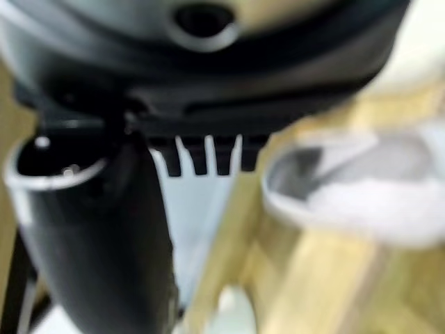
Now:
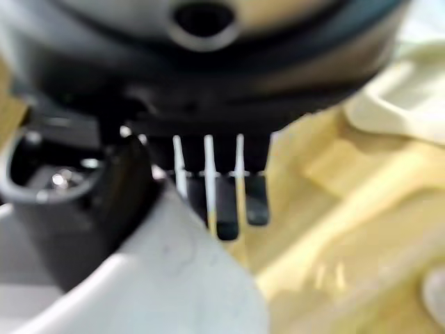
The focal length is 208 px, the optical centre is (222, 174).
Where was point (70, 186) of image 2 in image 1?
moved
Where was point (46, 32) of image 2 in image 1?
on the gripper
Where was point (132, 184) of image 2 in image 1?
moved
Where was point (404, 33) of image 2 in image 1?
hidden
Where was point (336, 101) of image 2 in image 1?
on the gripper
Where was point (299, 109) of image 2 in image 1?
on the gripper
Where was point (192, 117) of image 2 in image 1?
on the gripper
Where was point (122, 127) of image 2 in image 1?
on the gripper
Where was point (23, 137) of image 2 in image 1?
on the gripper
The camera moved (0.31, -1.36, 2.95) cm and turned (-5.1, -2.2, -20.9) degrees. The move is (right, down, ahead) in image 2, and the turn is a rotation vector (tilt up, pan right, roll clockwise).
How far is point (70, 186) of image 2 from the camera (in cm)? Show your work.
In image 1: it moved, so can't triangulate
Depth by eye ≈ 5.6 cm
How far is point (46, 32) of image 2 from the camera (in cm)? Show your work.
In image 1: it moves with the camera, so can't triangulate
Depth by eye ≈ 4.0 cm
